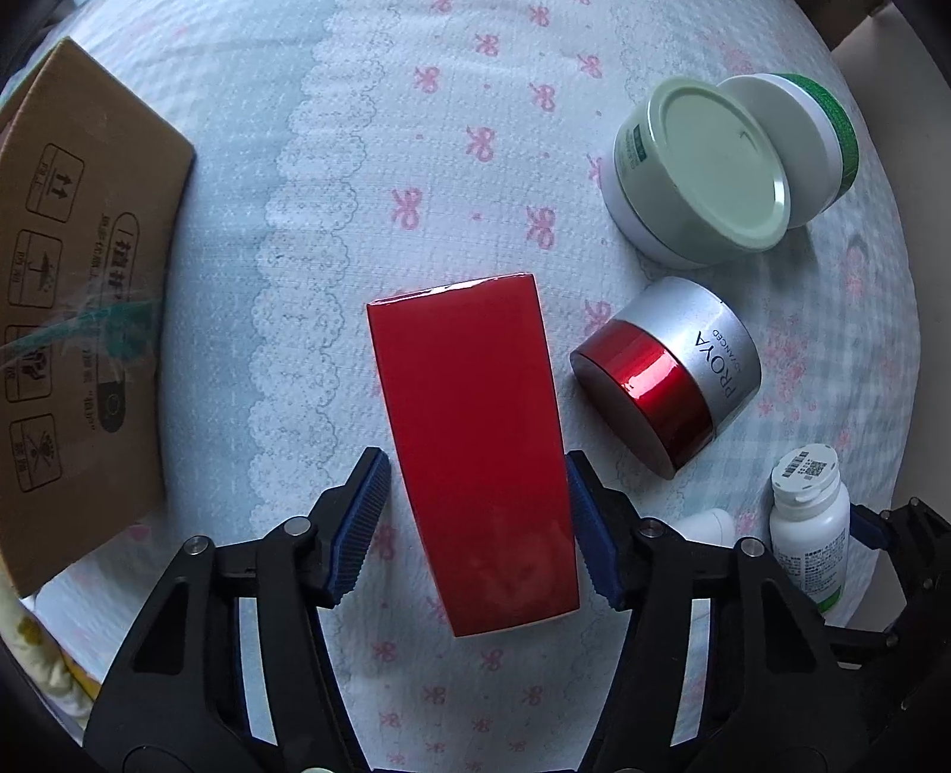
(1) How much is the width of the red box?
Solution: 0.041 meters
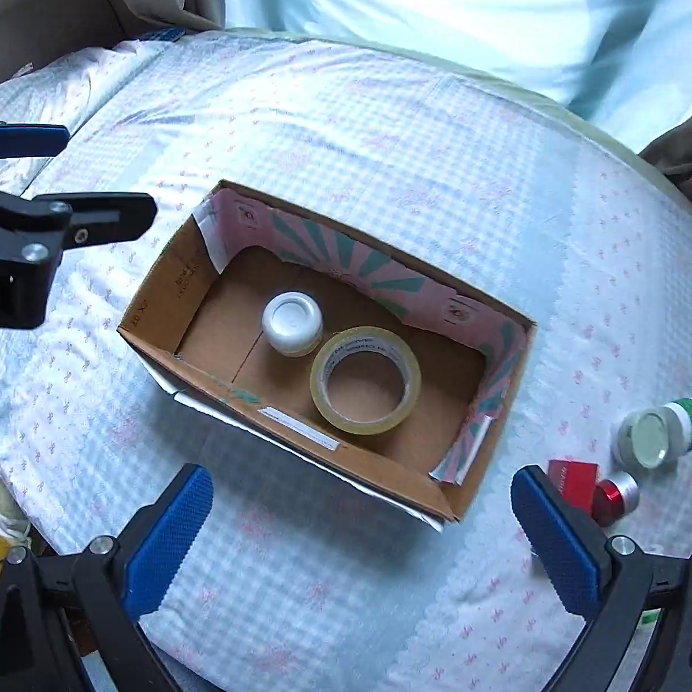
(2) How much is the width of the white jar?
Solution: 0.055 meters
